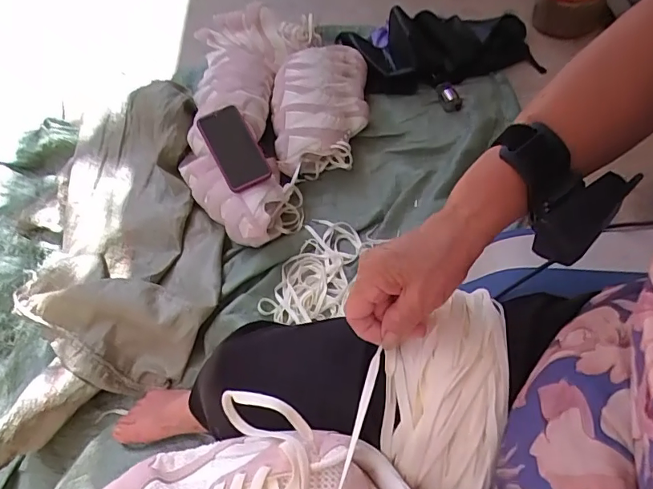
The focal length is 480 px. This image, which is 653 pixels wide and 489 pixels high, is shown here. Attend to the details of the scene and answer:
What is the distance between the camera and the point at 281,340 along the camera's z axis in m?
0.423

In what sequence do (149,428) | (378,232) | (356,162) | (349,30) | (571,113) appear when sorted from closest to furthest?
(571,113), (149,428), (378,232), (356,162), (349,30)

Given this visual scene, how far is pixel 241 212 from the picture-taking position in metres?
0.839

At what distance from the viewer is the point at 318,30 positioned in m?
1.160

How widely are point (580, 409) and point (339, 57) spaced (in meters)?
0.941

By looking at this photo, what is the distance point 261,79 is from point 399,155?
1.070ft

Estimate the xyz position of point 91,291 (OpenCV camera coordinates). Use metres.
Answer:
(-0.364, 0.073, 0.746)

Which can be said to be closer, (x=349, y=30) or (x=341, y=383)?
(x=341, y=383)

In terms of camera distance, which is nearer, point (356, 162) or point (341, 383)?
point (341, 383)

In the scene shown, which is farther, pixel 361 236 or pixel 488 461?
pixel 361 236

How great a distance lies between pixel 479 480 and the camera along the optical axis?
1.108ft

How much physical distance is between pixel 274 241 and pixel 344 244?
0.132 metres

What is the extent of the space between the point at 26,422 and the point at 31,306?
0.591 ft

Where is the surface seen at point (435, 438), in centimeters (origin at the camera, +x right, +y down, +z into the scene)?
(7.8, 13.9, 34.4)

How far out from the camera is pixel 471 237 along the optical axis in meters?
0.322

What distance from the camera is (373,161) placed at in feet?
3.304

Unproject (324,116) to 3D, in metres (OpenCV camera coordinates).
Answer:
(-0.004, -0.256, 0.962)

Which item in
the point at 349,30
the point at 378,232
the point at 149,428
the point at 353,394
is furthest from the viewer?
the point at 349,30

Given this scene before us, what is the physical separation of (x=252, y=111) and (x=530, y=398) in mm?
768

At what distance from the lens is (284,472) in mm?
323

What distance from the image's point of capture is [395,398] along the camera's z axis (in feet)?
1.178

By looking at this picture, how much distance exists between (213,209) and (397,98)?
0.517 meters

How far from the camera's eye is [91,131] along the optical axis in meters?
1.017
